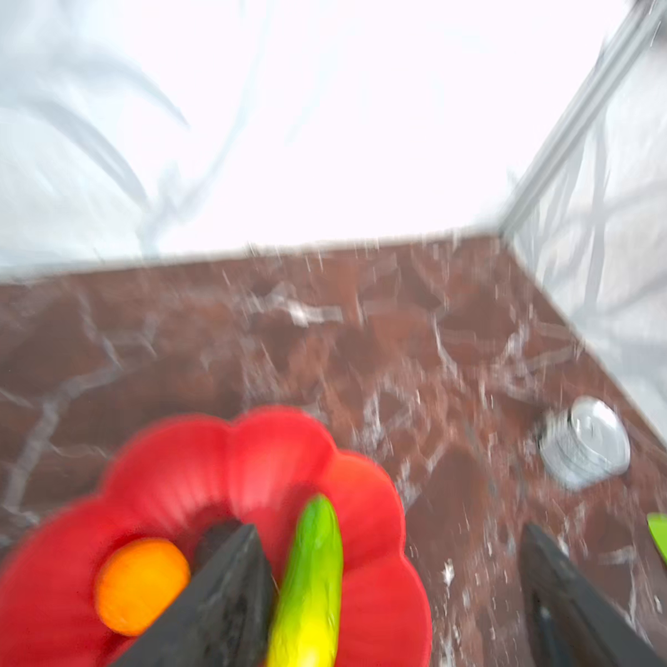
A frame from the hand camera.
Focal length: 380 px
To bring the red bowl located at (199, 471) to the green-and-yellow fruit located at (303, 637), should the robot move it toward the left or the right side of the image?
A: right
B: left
A
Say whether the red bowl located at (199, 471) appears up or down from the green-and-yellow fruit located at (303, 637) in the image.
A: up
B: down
A
